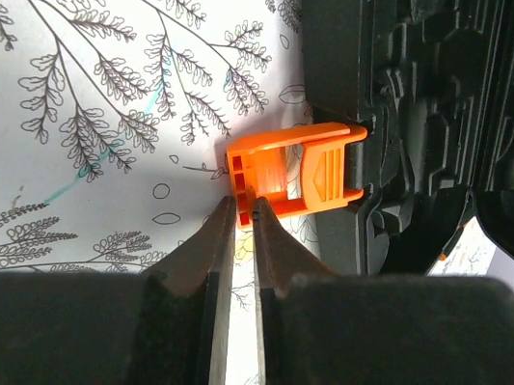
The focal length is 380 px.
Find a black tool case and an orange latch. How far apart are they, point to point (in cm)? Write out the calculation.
Black tool case: at (429, 17), depth ≈ 13.8 cm
Orange latch: at (256, 157), depth ≈ 14.3 cm
Offset in the image plane ≈ 8.3 cm
Depth offset = 14.3 − 13.8 = 0.5 cm
Total distance = √(offset in the image plane² + depth offset²) = √(8.3² + 0.5²) = 8.3 cm
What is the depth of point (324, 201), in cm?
15.0
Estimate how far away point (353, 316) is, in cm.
3.1
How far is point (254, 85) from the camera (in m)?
0.142
